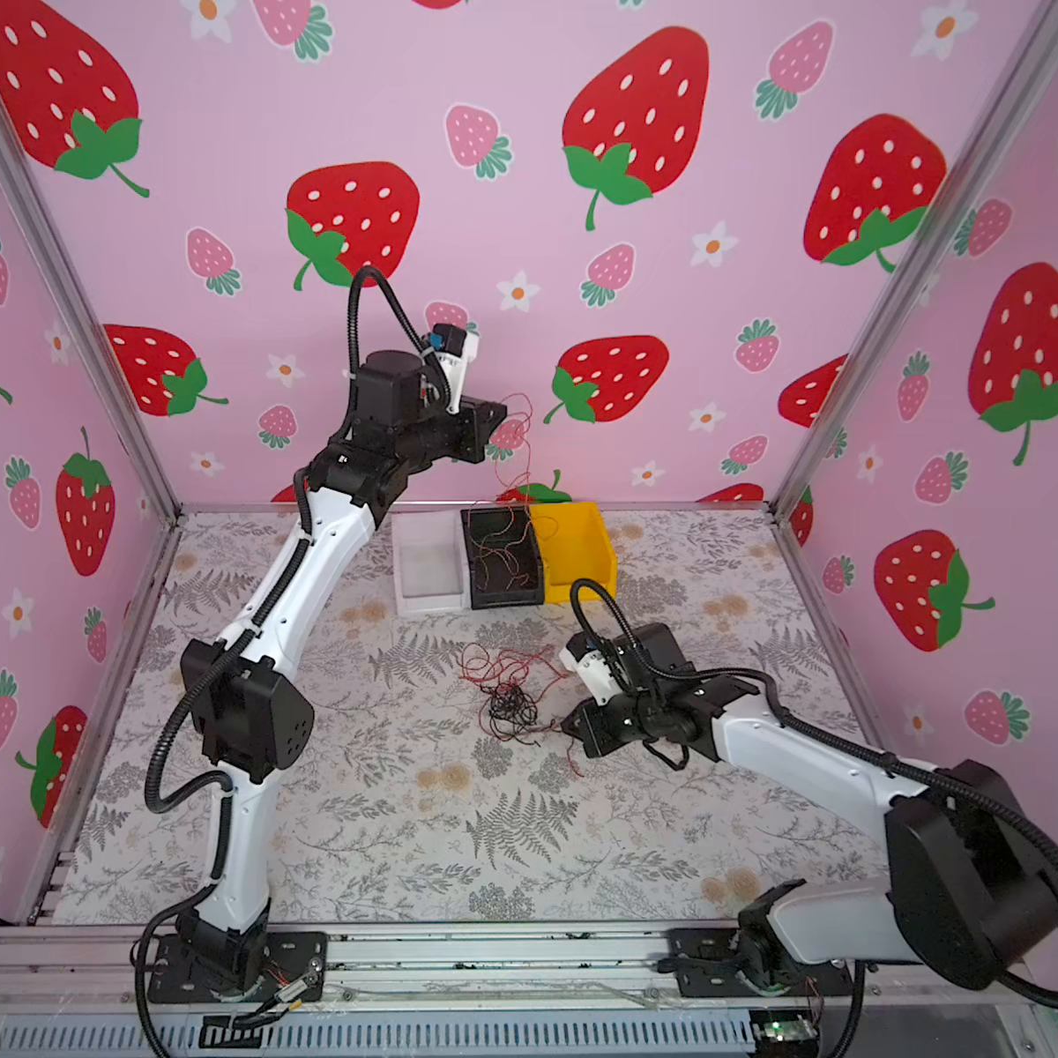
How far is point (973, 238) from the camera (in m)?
0.828
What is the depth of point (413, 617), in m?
1.071
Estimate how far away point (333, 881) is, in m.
0.819
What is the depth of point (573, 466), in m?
1.209
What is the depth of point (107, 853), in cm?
84.0
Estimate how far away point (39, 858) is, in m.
0.876
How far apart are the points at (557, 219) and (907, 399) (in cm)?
57.7
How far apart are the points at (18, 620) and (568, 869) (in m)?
0.783
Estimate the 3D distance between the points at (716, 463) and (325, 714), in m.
0.840
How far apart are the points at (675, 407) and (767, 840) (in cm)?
68.8
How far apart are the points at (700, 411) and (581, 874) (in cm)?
76.9
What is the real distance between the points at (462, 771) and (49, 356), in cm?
82.7
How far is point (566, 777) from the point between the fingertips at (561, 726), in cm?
8.3
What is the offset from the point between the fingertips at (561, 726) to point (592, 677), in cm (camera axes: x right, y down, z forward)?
2.8, -7.7, -6.5
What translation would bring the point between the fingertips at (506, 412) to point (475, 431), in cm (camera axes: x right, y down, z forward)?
-4.3, 4.3, -8.8
